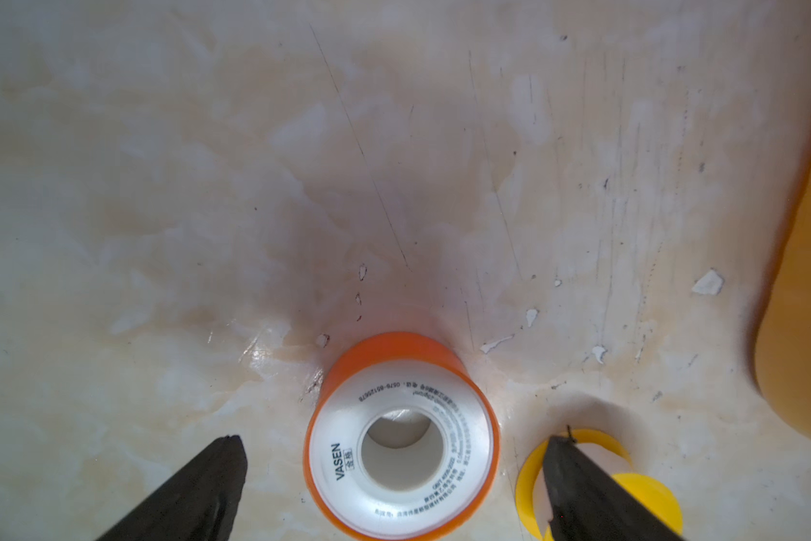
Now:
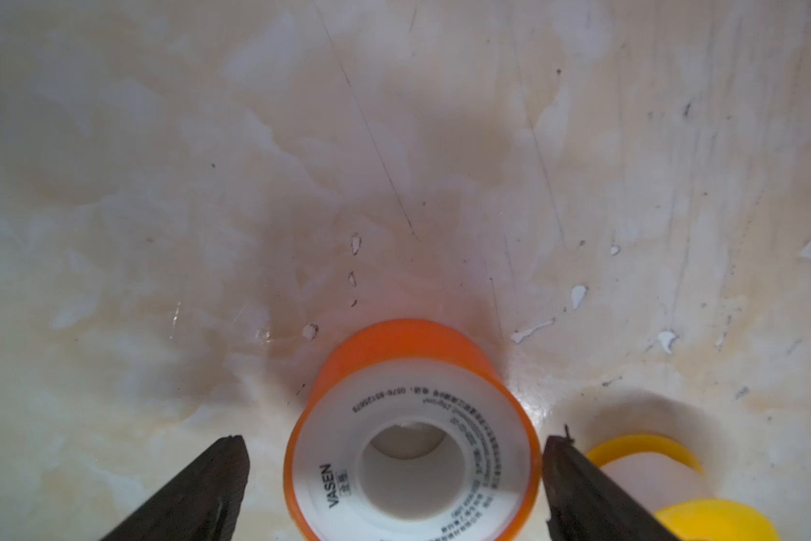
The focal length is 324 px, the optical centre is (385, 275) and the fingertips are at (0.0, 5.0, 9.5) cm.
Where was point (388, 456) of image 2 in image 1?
[383, 445]
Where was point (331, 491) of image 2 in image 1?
[339, 466]
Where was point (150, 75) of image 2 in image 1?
[211, 140]
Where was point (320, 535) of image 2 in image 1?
[328, 504]
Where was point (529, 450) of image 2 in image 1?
[492, 434]
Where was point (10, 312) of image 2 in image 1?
[75, 319]
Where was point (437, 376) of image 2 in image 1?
[424, 374]
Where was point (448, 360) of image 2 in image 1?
[433, 362]
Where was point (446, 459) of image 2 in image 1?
[428, 443]
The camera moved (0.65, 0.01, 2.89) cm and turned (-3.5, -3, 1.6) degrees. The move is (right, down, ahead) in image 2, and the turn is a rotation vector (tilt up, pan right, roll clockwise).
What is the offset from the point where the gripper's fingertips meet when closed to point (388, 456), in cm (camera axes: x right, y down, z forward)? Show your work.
Same point in image 1: (383, 445)
Lens distortion: small
With the camera's turn undone = (383, 445) rotated by (3.5, 3, -1.6) degrees = (404, 420)
Parallax in y = 420 - 456 = -36 px
Pixels from centre = 420 - 275 = 145 px
Depth = (focal length * move down - pixels from centre * move ahead) / parallax = (324 * 0.01 - 145 * 2.89) / (-36) = (3.24 - 419.05) / (-36) = -415.81 / (-36) = 11.6 cm
Right of the camera ~ 0.1 cm
Down from the camera ~ 6.1 cm
From the fingertips = (right, down, depth) - fingertips = (0.1, 6.1, 11.6) - (0.0, 5.0, 9.5) = (0.1, 1.1, 2.1) cm
Between the fingers? no
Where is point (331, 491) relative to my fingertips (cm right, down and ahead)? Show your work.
Same point in image 1: (339, 466)
Lens distortion: small
With the camera's turn undone = (339, 466) rotated by (3.5, 3, -1.6) degrees = (362, 440)
Parallax in y = 440 - 491 = -51 px
Pixels from centre = 440 - 275 = 165 px
Depth = (focal length * move down - pixels from centre * move ahead) / parallax = (324 * 0.01 - 165 * 2.89) / (-51) = (3.24 - 476.85) / (-51) = -473.61 / (-51) = 9.3 cm
Right of the camera ~ -1.5 cm
Down from the camera ~ 5.8 cm
From the fingertips = (right, down, depth) - fingertips = (-1.5, 5.8, 9.3) - (0.0, 5.0, 9.5) = (-1.5, 0.8, -0.2) cm
Between the fingers? yes
